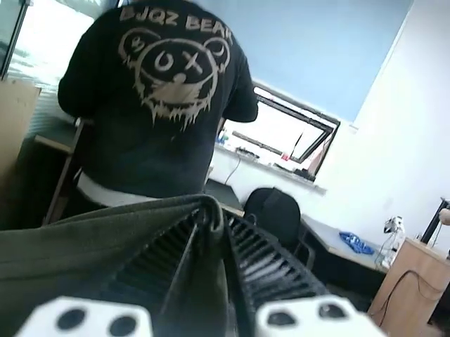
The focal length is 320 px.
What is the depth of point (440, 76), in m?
2.289
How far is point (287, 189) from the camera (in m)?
2.345
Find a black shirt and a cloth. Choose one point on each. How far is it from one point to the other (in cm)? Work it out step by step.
Black shirt: at (158, 68), depth ≈ 74.4 cm
Cloth: at (350, 239), depth ≈ 214.4 cm
Difference in the image plane ≈ 120.1 cm
Depth difference = 214.4 − 74.4 = 140.0 cm
Distance = √(difference in the image plane² + depth difference²) = √(120.1² + 140.0²) = 184.5 cm
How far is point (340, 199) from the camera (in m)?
2.391
